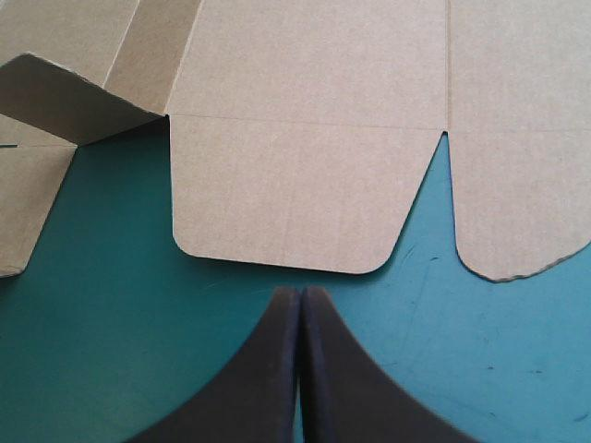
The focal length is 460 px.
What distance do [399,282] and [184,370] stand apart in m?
0.13

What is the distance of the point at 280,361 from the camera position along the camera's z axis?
0.08 m

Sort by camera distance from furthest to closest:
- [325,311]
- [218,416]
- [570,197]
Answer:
[570,197], [325,311], [218,416]

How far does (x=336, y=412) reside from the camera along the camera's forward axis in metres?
0.07

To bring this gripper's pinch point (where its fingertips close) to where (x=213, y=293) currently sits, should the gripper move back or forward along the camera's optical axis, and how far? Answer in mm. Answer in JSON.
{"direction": "forward", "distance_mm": 148}

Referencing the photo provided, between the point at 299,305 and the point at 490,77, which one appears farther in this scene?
the point at 490,77

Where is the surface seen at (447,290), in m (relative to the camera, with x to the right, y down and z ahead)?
(0.079, 0.047, 0.238)

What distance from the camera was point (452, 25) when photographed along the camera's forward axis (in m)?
0.32

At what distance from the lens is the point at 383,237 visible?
258 mm

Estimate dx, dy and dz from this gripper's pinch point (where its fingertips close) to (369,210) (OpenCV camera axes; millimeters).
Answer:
(43, -26, 144)

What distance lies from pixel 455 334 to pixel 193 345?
0.463 feet

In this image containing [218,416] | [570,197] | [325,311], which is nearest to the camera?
[218,416]

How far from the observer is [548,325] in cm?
21.9

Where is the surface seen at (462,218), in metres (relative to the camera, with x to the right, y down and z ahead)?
(0.092, 0.010, 0.253)

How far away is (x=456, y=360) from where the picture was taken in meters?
0.22

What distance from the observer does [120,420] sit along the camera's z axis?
0.25 metres

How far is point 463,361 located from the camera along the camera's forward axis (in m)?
0.22

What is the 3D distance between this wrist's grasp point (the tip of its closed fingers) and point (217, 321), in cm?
15.1

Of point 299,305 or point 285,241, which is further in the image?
point 285,241

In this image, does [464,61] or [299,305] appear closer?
[299,305]

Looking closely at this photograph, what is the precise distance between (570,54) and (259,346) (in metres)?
0.29

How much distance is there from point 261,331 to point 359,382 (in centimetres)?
2.5

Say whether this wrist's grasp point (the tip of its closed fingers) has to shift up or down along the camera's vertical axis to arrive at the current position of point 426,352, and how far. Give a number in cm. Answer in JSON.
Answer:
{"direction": "down", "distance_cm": 4.3}

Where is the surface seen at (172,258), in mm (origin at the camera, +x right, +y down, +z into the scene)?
(-77, 37, 289)

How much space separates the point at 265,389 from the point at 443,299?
184 mm

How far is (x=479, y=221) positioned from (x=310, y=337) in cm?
18.5

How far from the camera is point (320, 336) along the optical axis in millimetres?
92
